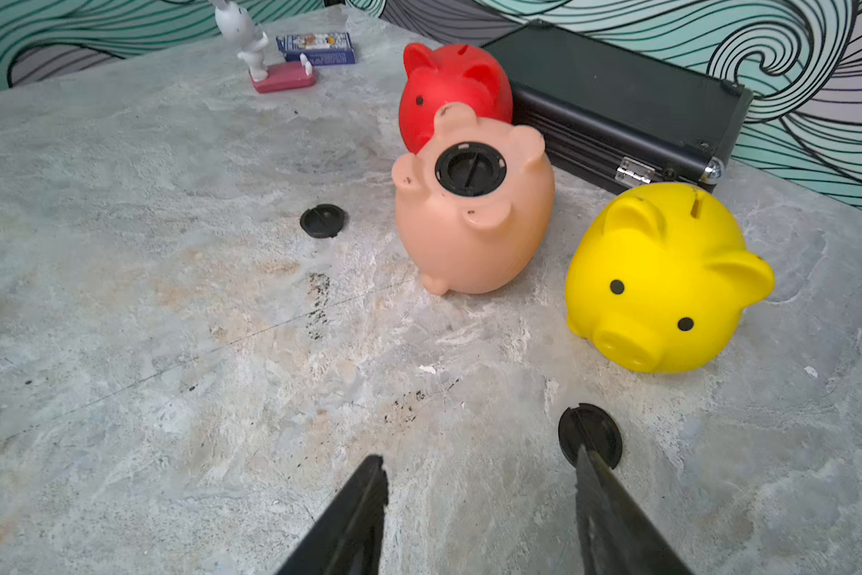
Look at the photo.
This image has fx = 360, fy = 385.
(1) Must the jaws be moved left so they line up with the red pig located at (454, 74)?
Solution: Yes
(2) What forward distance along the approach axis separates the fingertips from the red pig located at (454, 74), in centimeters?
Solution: 26.7 cm
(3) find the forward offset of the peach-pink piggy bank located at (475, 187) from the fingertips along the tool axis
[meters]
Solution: 0.156 m
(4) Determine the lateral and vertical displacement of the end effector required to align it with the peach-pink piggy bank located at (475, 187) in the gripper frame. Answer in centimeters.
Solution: 0.1 cm right, 2.9 cm up
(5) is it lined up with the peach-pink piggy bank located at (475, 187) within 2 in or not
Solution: Yes
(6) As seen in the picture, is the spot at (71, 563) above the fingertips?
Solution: No
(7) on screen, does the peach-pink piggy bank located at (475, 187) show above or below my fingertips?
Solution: Above
